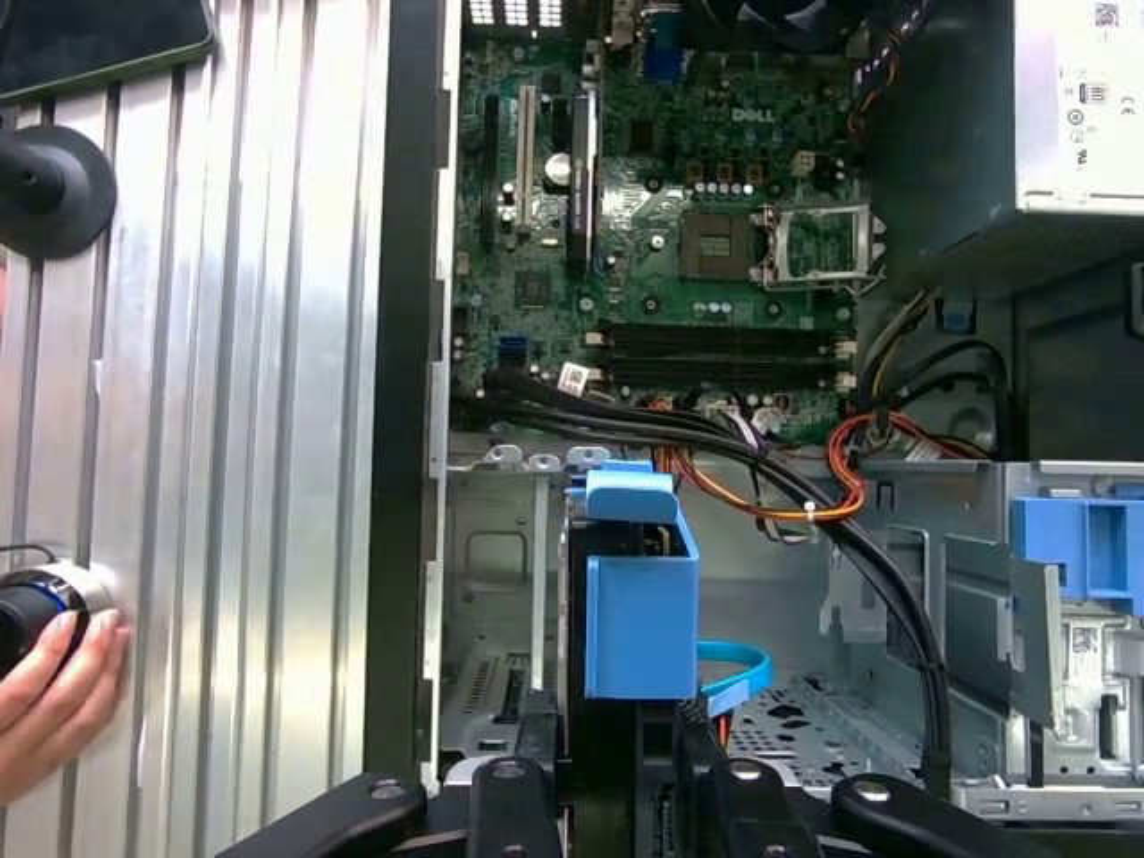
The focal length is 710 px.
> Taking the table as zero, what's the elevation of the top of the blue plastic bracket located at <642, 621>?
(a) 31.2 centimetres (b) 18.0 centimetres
(a)
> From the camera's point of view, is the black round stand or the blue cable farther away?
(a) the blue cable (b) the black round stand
(b)
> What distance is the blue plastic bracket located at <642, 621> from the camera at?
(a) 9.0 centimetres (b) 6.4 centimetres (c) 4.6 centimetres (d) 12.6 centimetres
(d)
